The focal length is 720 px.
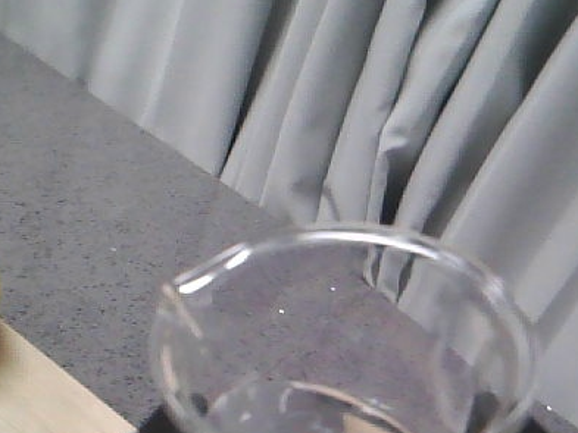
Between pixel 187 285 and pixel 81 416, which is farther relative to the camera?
pixel 81 416

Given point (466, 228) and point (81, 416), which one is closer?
point (81, 416)

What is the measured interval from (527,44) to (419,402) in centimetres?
49.2

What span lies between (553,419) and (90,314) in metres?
0.391

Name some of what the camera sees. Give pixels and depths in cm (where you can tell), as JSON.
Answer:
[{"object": "beaker", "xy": [343, 429]}, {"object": "curtain", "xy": [531, 106], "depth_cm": 56.8}]

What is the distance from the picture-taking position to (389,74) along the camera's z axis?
611mm

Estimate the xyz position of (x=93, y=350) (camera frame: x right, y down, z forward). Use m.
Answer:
(-0.123, 0.085, 0.463)

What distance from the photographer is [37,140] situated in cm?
67.4

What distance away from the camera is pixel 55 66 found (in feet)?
2.734

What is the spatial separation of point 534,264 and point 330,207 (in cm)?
19.9

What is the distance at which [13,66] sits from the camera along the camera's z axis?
790 millimetres

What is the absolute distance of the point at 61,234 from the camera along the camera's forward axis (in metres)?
0.562

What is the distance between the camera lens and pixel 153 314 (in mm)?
533

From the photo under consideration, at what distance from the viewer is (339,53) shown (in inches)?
25.35

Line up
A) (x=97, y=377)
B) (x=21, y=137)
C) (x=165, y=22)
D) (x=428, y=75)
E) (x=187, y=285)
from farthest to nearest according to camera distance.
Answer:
(x=165, y=22) > (x=21, y=137) > (x=428, y=75) > (x=97, y=377) > (x=187, y=285)

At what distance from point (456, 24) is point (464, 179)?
0.131 metres

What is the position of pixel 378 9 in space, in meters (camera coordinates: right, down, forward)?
(0.078, -0.180, 0.633)

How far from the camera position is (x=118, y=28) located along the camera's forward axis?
0.799 metres
